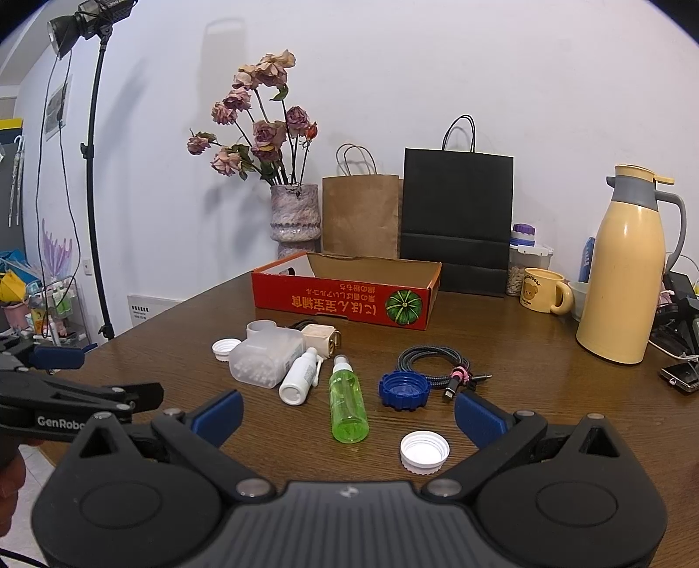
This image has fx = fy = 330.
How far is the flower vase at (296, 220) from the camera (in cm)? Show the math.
Physical size ≈ 12.8 cm
Edges: (271, 221), (320, 220)
Apparent size = √((320 - 271)² + (221 - 220)²) = 49 px
Distance from the camera = focal length · physical size / apparent size = 330 · 12.8 / 49 = 86.2 cm
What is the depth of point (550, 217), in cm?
71.9
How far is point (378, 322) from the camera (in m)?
0.54
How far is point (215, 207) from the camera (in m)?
0.98
